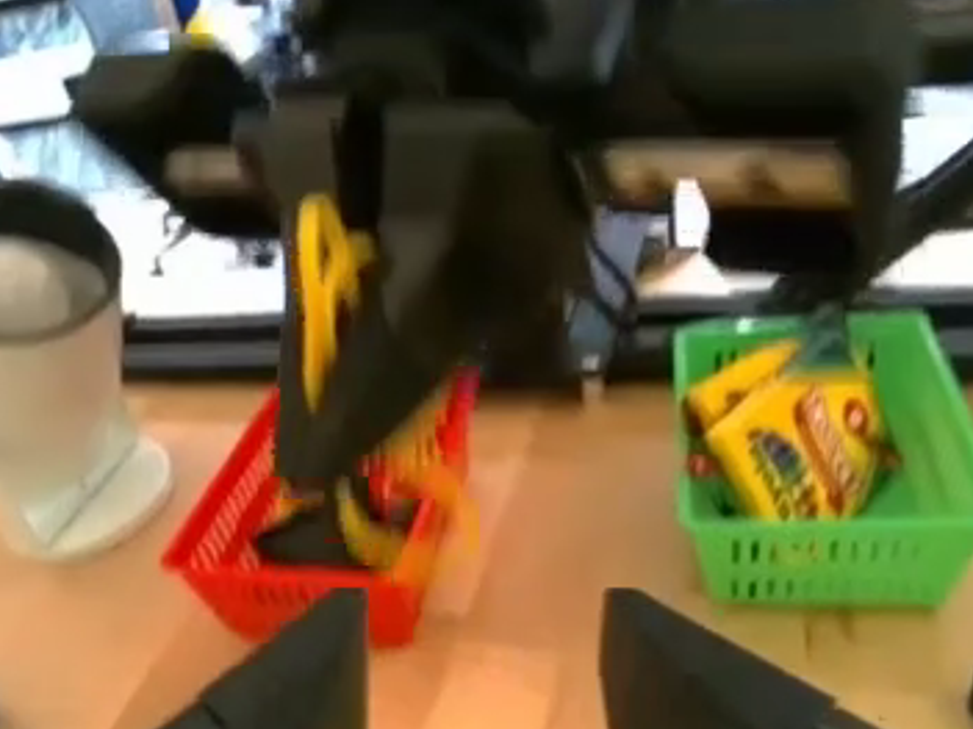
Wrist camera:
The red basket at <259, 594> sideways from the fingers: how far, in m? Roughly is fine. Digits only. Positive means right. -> -0.07
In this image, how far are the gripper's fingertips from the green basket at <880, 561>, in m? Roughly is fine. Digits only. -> 0.29
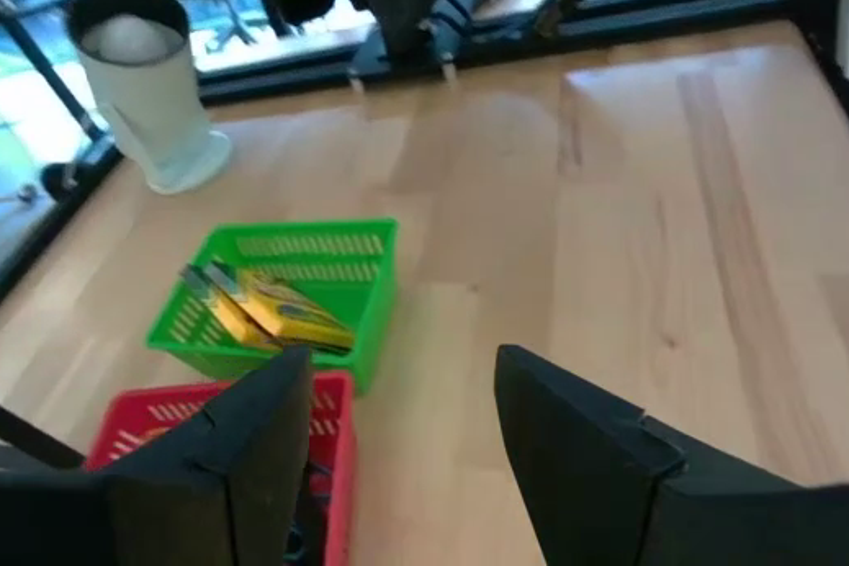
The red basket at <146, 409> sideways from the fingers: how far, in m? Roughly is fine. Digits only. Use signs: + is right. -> -0.13
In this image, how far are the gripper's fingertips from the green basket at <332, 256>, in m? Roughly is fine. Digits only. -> 0.29
